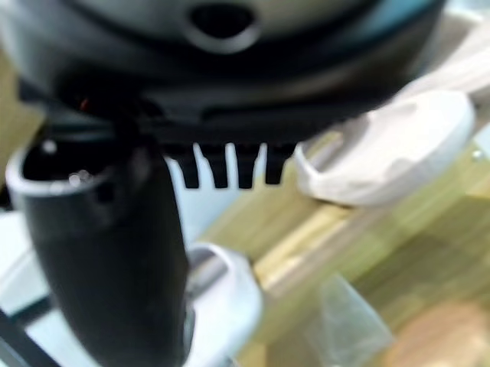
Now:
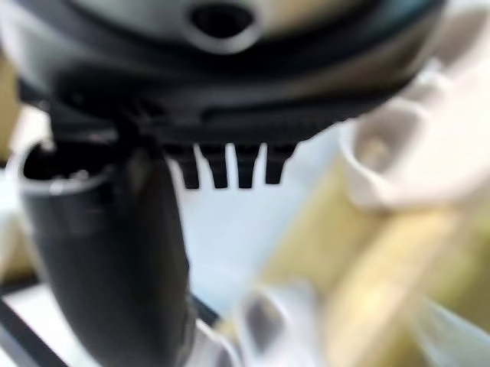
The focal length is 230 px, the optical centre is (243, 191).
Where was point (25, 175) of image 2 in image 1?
on the gripper
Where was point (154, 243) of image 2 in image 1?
on the gripper
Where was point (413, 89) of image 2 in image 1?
hidden
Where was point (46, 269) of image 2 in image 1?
on the gripper
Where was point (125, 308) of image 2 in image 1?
on the gripper
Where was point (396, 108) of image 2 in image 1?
hidden
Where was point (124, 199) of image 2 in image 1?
on the gripper
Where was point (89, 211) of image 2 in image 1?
on the gripper
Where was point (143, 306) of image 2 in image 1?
on the gripper
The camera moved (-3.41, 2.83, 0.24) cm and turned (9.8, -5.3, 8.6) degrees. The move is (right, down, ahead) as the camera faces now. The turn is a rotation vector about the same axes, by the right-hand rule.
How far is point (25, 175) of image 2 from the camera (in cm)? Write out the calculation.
Same point in image 1: it moves with the camera, so can't triangulate
Depth ≈ 4.7 cm
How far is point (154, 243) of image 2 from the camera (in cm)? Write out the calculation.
Same point in image 1: it moves with the camera, so can't triangulate
Depth ≈ 5.9 cm
